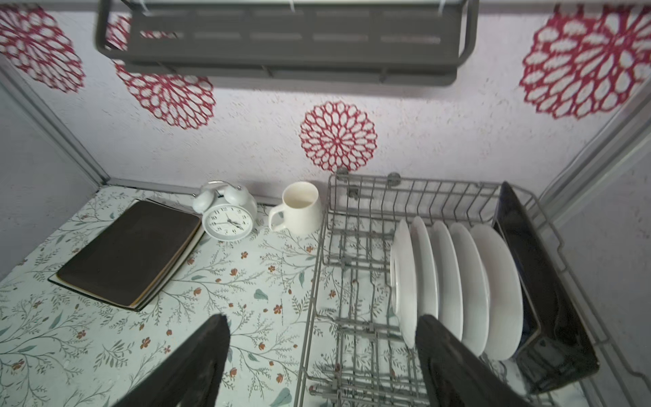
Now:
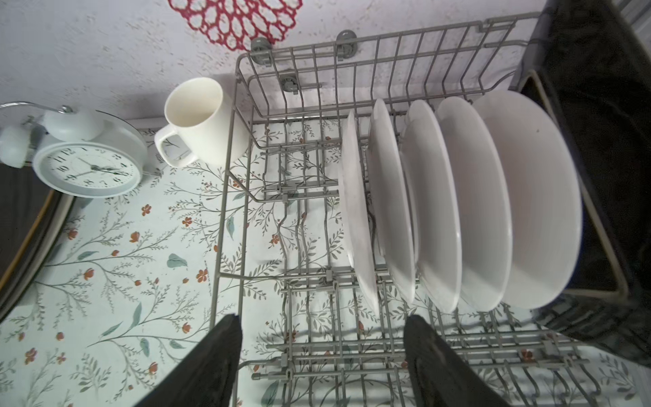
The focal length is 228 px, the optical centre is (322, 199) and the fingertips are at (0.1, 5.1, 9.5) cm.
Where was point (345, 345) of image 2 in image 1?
[380, 384]
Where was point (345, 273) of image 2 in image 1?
[382, 329]
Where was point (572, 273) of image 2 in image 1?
[521, 333]
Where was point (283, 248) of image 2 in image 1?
[338, 301]
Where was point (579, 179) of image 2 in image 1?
[519, 276]
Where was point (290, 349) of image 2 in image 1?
[338, 378]
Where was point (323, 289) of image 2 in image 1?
[366, 336]
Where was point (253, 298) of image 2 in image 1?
[313, 334]
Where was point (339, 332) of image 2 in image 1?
[377, 373]
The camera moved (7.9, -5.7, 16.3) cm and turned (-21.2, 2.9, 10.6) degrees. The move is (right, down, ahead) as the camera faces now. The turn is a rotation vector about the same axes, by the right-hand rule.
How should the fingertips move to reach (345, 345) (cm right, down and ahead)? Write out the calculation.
Same point in image 1: (380, 384)
Lens distortion: small
With the camera's turn undone = (380, 384) rotated by (21.2, -2.9, -10.6) degrees = (379, 262)
Disparity in y = 262 − 345 = -83 px
Pixels from centre = 262 − 199 = 63 px
Depth = (focal length × move down − pixels from centre × move ahead) / disparity = (228 × (-5.7) − 63 × 16.3) / (-83) = (-1299.6 − 1026.9) / (-83) = -2326.5 / (-83) = 28.0 cm
Right of the camera ≈ 2.8 cm
Down from the camera ≈ 16.6 cm
From the fingertips = (right, down, depth) − fingertips = (2.8, 16.6, 28.0) − (0.1, 5.1, 9.5) = (2.7, 11.5, 18.5) cm
Between the fingers? no
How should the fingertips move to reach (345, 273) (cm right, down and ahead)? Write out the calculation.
Same point in image 1: (382, 329)
Lens distortion: small, but non-square pixels can throw off triangulation
Depth ≈ 29.3 cm
Right of the camera ≈ 2.9 cm
Down from the camera ≈ 8.9 cm
From the fingertips = (right, down, depth) − fingertips = (2.9, 8.9, 29.3) − (0.1, 5.1, 9.5) = (2.8, 3.8, 19.8) cm
Between the fingers? no
